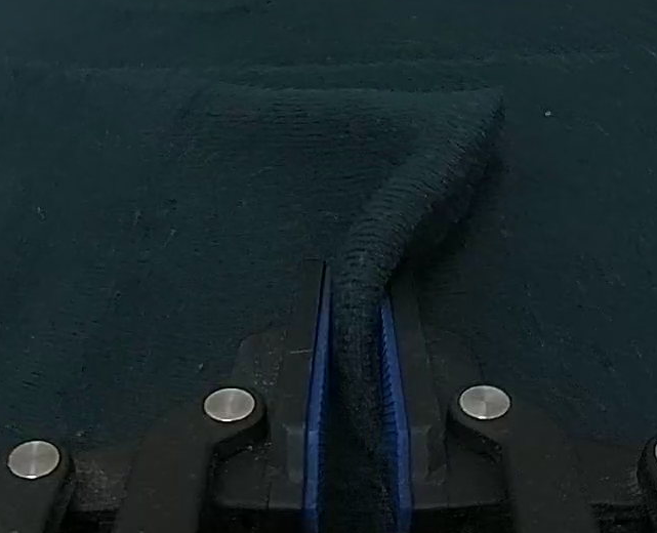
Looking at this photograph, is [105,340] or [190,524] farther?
[105,340]

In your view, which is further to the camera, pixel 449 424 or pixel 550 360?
pixel 550 360

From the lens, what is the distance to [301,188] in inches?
6.34

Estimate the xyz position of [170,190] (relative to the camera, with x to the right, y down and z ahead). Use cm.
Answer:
(-4.5, -2.1, 17.6)

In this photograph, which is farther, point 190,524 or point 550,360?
point 550,360

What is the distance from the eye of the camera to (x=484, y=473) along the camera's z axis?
0.084 m

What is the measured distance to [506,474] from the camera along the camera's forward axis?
0.079 meters

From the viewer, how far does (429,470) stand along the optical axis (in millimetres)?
84

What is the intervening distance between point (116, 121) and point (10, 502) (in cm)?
14.3

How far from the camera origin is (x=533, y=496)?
7.4cm

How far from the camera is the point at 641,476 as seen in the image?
0.078m

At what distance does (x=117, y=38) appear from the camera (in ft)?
0.716

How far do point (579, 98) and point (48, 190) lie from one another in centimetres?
16.4

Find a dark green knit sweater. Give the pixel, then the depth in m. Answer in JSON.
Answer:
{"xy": [624, 118], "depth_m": 0.156}

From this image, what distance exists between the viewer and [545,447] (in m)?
0.081

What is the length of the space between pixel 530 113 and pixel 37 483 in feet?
0.483

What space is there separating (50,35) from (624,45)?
215 millimetres

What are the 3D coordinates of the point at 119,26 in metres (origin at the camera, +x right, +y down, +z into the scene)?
(-0.082, -0.089, 0.221)
